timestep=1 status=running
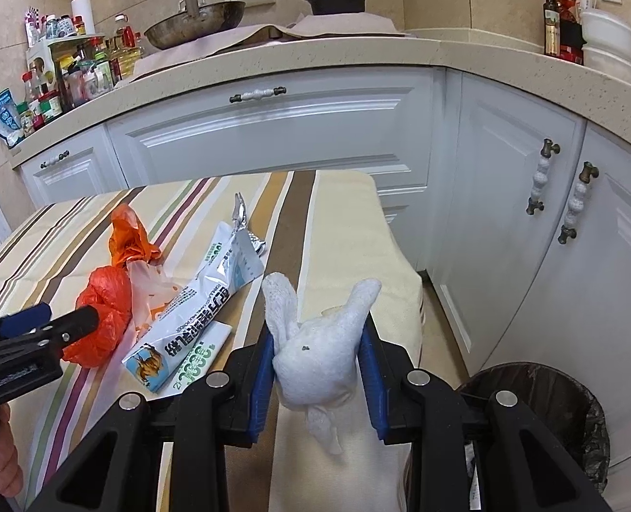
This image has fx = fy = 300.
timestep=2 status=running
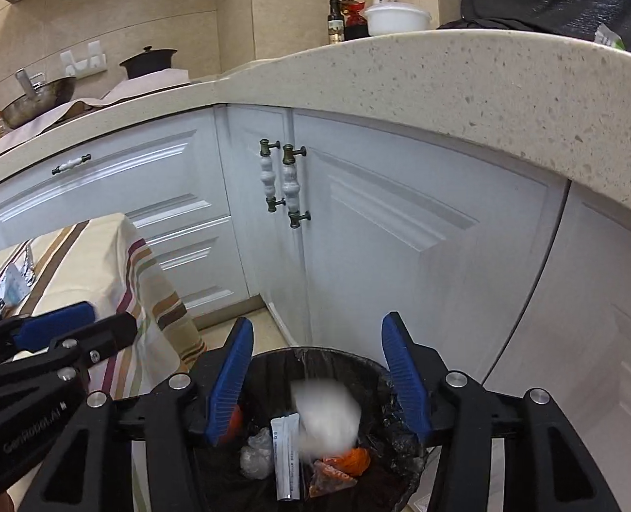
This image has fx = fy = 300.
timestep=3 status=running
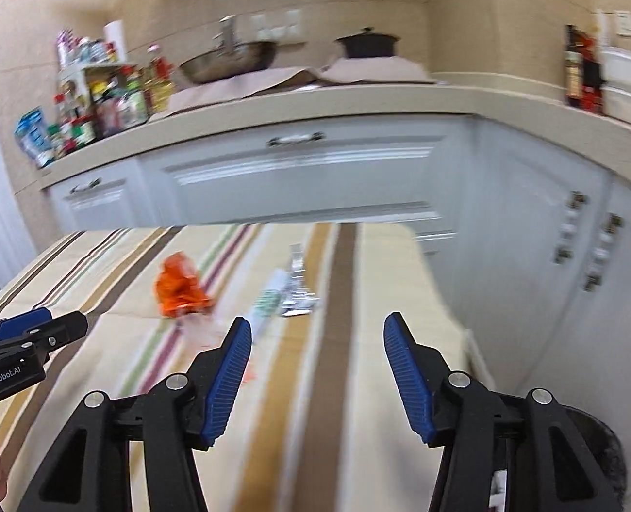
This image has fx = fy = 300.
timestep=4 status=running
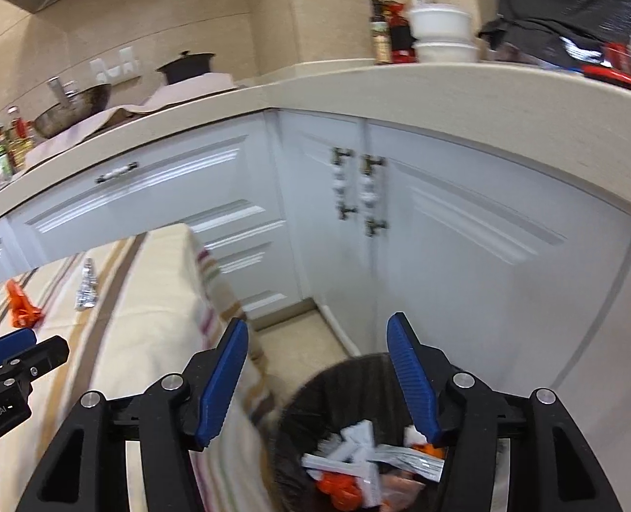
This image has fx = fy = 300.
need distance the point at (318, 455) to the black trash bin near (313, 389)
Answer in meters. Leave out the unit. 0.109
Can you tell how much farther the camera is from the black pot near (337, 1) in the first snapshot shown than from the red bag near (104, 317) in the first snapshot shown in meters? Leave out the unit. 0.426
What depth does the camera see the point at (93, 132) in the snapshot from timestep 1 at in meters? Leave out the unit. 0.530
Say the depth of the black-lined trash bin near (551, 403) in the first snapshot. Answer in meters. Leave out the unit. 0.277
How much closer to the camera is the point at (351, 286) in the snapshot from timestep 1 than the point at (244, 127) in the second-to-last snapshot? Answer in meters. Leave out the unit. 0.353
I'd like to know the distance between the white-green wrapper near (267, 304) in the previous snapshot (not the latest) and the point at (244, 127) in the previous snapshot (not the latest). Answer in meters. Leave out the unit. 0.454
